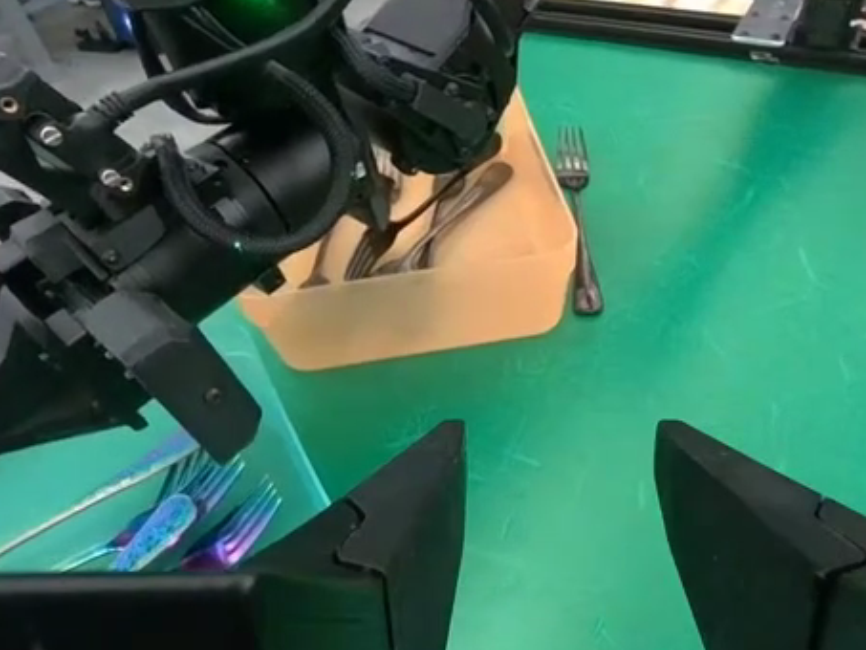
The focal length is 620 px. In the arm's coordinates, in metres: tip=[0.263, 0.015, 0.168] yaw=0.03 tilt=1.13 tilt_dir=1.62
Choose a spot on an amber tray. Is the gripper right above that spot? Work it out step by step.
Amber tray: at (459, 295)
Going straight down, the gripper lands: below the picture
Error right in the picture: about -0.039 m
Error up in the picture: about 0.186 m
Picture right, in the arm's axes = (cos(yaw), sin(yaw)) = (cos(0.03), sin(0.03)) = (1.000, 0.030)
Picture up, in the arm's axes = (-sin(yaw), cos(yaw)) = (-0.030, 1.000)
Move = error right * picture right + error up * picture up = -0.039 * (1.000, 0.030) + 0.186 * (-0.030, 1.000) = (-0.045, 0.185) m
Goal = tip + move = (0.263, 0.015) + (-0.045, 0.185) = (0.218, 0.200) m
Length of the move = sqrt((-0.045)^2 + 0.185^2) = 0.190 m
Lined up (within 0.02 m)? 0.190 >= 0.02, so no
